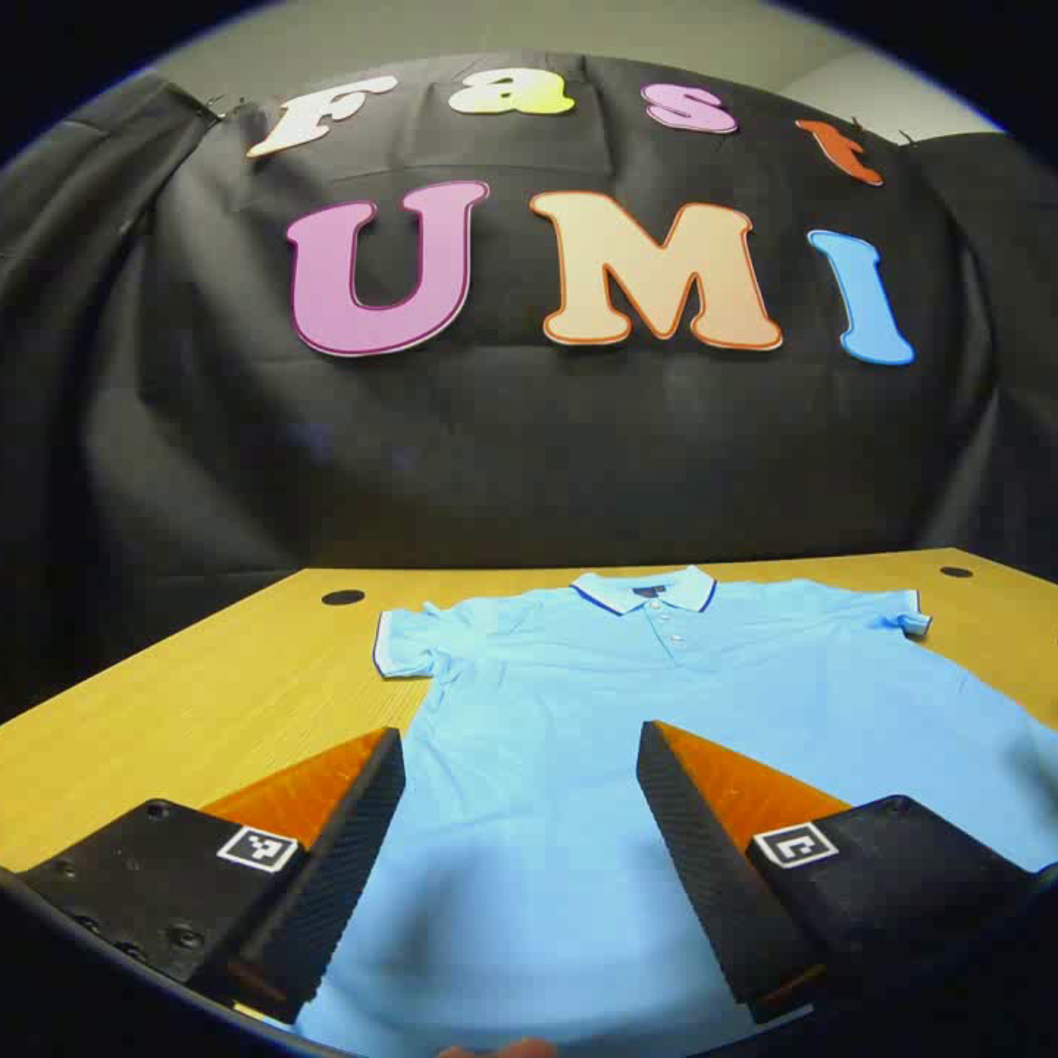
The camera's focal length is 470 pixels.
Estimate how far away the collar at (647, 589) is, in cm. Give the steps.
Real size: about 15.1 cm
Edge pixels: (578, 591), (714, 588)
Apparent size = sqrt((714 - 578)^2 + (591 - 588)^2) = 136 px
Distance = focal length * real size / apparent size = 470 * 15.1 / 136 = 52.2 cm
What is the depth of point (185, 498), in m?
0.607
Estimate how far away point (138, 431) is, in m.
0.569
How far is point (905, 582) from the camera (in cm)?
42.5
